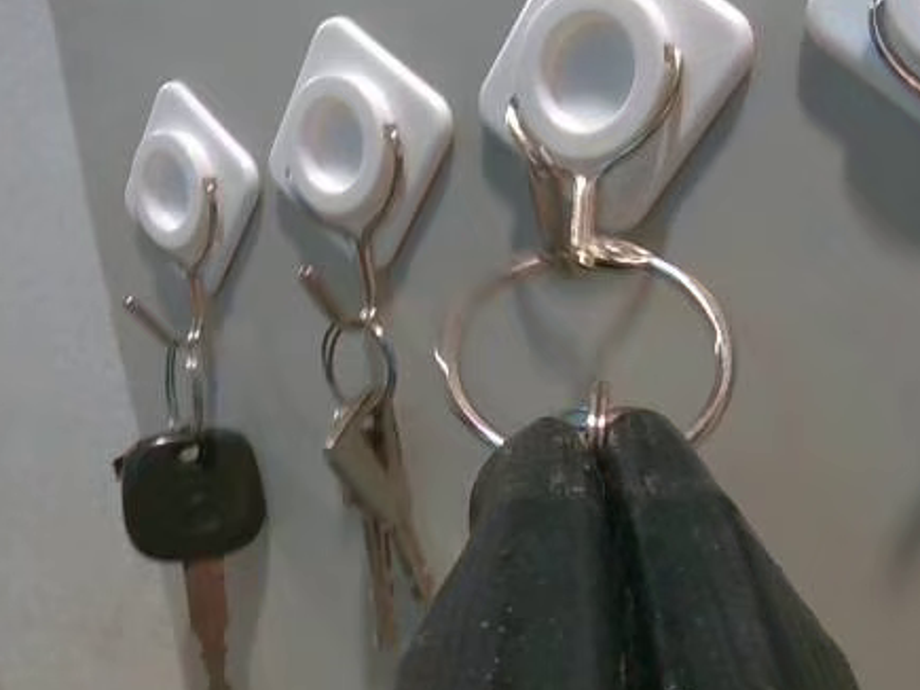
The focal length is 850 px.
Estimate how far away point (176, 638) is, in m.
0.263
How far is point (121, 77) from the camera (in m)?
0.228
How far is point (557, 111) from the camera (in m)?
0.147
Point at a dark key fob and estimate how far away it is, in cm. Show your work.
Position in the image: (193, 494)
Endpoints: (124, 506), (260, 484)
Size in the image = √((260 - 124)² + (506 - 484)²) = 138 px
Real size ≈ 3.2 cm
Depth = focal length · real size / size in the image = 850 · 3.2 / 138 = 19.7 cm
